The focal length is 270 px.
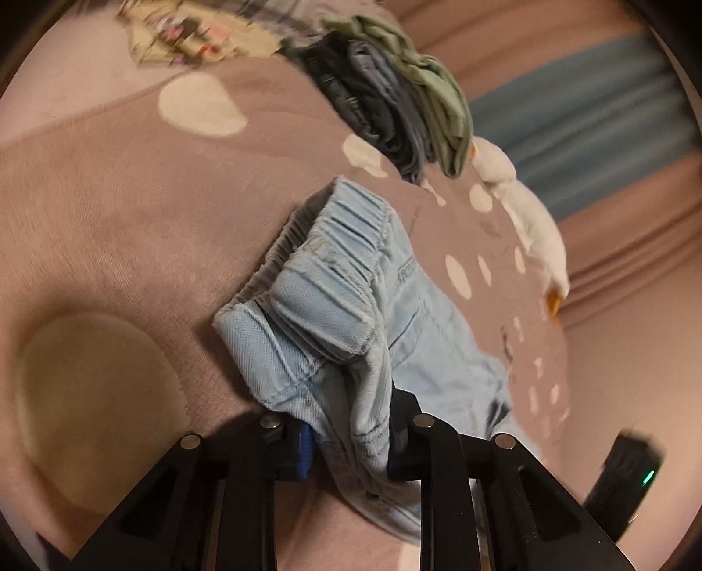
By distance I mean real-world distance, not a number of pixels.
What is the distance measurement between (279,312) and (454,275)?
0.30m

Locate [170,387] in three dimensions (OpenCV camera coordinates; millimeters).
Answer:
(-61, 30, 74)

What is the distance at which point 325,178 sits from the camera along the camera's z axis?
19.5cm

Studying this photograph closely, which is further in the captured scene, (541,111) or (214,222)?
(541,111)

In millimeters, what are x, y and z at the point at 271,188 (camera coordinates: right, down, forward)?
(-47, -66, 146)

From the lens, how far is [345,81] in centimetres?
24.4

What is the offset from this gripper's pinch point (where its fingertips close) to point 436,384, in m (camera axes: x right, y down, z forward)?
(0.057, 0.020, 0.033)

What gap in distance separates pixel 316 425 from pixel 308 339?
0.101 ft

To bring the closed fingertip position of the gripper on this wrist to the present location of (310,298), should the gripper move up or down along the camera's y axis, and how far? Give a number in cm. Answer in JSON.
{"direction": "up", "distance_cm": 3.5}

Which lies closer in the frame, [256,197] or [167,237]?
[167,237]

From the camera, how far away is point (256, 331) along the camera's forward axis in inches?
3.30

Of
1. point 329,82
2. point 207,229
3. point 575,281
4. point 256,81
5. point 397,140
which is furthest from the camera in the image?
point 575,281

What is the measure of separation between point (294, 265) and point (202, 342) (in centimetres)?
4.6

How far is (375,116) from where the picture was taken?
0.883 ft

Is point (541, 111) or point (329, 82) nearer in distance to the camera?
point (329, 82)

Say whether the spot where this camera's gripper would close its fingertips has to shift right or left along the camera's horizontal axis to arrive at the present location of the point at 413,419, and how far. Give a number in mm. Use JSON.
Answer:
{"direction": "right", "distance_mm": 21}

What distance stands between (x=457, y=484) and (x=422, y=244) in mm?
267

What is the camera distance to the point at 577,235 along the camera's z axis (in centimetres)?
107.2

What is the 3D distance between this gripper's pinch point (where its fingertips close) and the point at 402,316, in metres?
0.05

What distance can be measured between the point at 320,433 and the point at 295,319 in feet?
0.14

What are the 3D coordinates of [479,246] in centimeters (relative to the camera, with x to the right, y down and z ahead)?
(27.0, -11.1, 50.9)

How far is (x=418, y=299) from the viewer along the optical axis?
0.554 ft

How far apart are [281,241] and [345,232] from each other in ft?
0.11

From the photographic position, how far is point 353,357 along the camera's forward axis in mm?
87

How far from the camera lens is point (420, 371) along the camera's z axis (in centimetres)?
15.6

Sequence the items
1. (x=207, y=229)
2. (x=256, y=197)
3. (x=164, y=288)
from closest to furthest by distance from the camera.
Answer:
(x=164, y=288)
(x=207, y=229)
(x=256, y=197)

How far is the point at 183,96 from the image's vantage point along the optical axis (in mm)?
110
